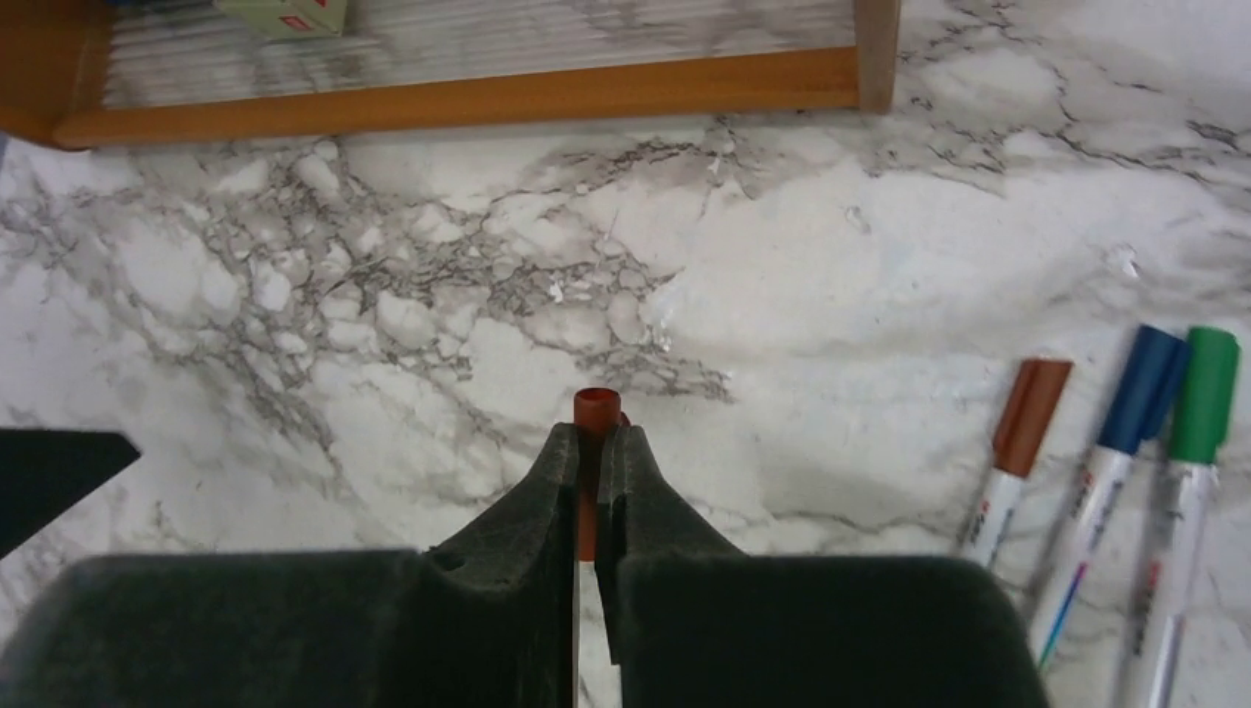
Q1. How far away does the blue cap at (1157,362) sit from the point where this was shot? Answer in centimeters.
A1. ~19.6 cm

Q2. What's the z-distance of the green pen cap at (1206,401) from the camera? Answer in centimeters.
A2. ~19.1 cm

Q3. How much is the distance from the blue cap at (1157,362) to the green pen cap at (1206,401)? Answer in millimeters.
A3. ~17 mm

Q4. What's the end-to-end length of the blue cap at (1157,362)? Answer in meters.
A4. ~0.039 m

